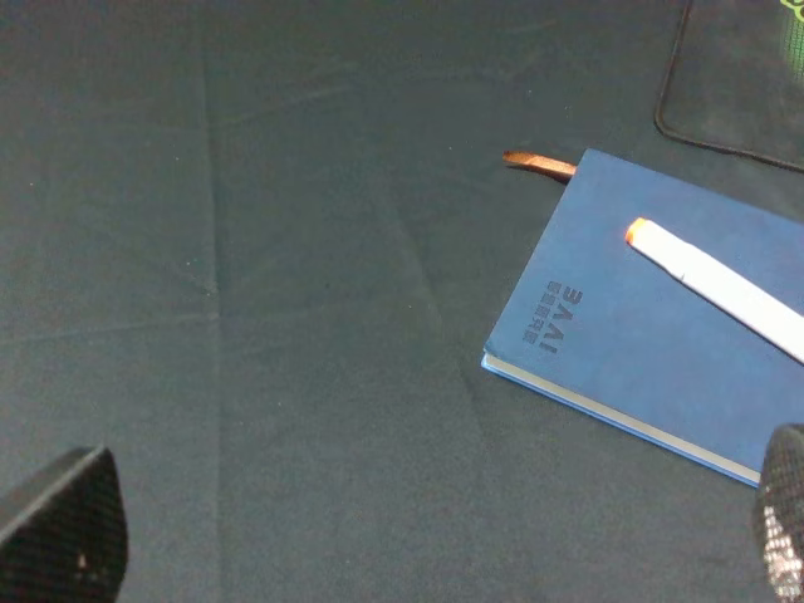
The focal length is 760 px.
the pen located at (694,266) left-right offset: 14.3 centimetres right
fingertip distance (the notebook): 27.4 centimetres
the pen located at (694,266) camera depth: 38.9 centimetres
